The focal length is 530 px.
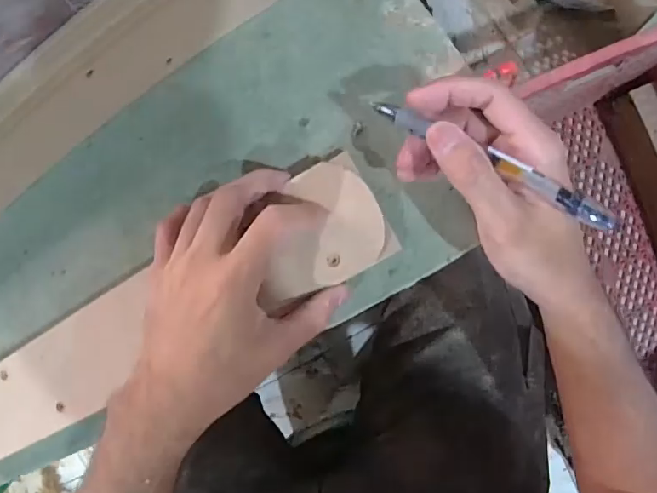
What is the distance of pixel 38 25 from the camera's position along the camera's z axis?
10.11 inches

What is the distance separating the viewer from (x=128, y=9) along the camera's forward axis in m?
0.261

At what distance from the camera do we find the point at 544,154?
23.2cm

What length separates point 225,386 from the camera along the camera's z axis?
0.838ft

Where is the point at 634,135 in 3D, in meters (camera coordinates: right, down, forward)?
(0.532, -0.192, 0.779)

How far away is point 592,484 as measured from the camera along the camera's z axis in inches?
12.88

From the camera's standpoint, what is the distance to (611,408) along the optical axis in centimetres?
27.8

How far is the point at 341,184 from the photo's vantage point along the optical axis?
0.300 m

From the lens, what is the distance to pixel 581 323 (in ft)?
0.858

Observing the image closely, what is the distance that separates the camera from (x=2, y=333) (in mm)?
345
